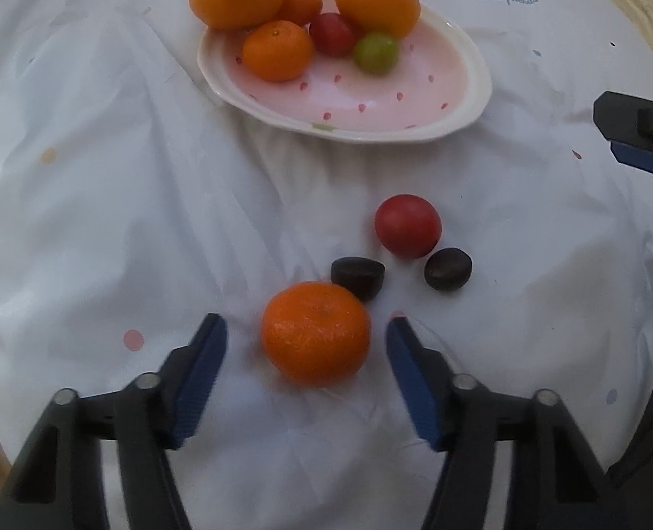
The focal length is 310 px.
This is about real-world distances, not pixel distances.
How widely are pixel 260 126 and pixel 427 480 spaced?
0.20 meters

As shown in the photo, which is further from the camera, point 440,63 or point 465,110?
point 440,63

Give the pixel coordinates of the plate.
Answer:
(403, 122)

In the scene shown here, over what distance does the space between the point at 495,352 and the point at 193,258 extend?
0.15 m

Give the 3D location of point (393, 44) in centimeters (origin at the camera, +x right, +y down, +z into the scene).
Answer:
(4.8, -14.6, 16.4)

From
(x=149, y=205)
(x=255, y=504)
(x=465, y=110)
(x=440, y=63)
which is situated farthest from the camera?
(x=440, y=63)

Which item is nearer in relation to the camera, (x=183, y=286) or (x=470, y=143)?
(x=183, y=286)

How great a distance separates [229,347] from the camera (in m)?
0.13

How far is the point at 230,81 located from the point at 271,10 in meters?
0.06

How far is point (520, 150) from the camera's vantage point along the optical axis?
0.547 ft

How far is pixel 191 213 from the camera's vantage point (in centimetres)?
13.5

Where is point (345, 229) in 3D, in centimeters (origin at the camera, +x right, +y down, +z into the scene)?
(1.0, -1.7, 15.1)

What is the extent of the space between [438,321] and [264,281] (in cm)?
8.4

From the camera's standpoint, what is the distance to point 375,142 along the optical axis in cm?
13.2

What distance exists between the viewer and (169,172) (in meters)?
0.14

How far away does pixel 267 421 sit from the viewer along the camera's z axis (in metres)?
0.12

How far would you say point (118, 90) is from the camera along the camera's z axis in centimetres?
13.8

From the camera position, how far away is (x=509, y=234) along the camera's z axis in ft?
0.51
